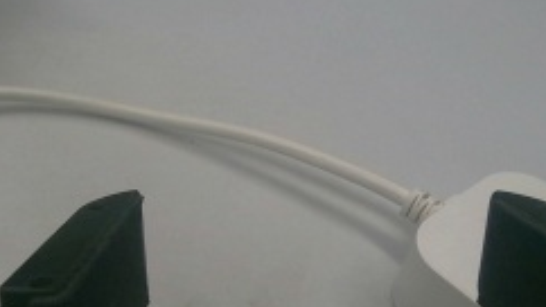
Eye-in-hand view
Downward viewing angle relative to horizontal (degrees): 39
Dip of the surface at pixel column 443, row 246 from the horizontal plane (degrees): 1
